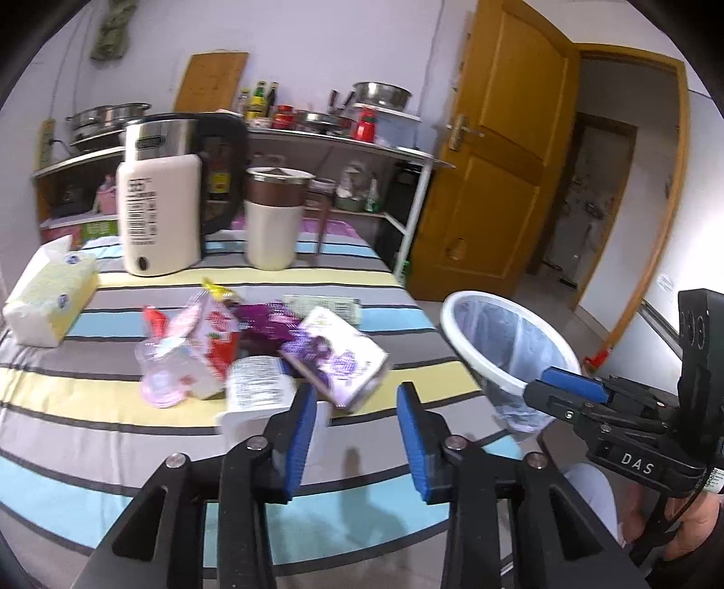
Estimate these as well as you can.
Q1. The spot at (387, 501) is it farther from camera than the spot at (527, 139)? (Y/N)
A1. N.

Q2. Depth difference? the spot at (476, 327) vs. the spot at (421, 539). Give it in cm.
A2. Around 34.5 cm.

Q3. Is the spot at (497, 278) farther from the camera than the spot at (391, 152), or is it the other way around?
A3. The spot at (497, 278).

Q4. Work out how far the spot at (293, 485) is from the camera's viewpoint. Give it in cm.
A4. Around 7.2 cm.

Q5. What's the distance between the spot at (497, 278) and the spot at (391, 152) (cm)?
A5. Around 101.7 cm.

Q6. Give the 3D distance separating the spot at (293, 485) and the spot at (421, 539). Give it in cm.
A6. Around 12.5 cm.

